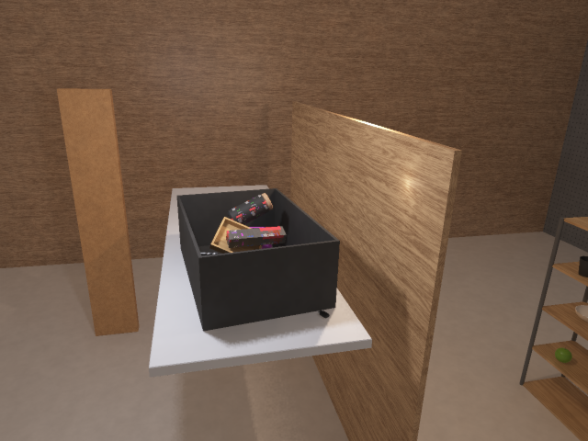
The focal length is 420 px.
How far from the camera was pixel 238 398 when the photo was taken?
2095 millimetres

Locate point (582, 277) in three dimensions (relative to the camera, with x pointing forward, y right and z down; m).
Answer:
(1.878, 1.290, 0.252)

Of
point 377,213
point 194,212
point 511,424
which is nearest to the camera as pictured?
point 377,213

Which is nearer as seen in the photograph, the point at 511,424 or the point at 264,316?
the point at 264,316

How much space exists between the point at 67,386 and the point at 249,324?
1.513 metres

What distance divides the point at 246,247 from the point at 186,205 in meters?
0.376

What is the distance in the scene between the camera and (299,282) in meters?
1.207

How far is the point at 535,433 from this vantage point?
1.930 meters

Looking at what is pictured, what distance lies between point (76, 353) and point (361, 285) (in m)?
1.763

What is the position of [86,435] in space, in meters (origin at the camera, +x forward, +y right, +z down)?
(1.865, -0.918, 0.951)

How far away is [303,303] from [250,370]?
1.229m

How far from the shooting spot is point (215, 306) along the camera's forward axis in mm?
1139

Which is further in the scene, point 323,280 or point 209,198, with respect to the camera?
point 209,198

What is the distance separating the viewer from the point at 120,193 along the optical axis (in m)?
2.306

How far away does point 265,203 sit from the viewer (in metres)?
1.495

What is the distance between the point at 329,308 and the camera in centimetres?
127.4

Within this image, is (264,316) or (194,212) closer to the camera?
(264,316)

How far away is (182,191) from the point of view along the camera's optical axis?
2466 millimetres

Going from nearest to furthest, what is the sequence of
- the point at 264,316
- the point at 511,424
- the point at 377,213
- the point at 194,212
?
1. the point at 264,316
2. the point at 377,213
3. the point at 194,212
4. the point at 511,424

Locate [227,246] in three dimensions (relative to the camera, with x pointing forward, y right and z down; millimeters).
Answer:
(1370, -217, 85)

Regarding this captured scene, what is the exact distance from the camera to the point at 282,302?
121.0 centimetres

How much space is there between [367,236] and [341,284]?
38.6cm

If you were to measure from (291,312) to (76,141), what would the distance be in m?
1.606
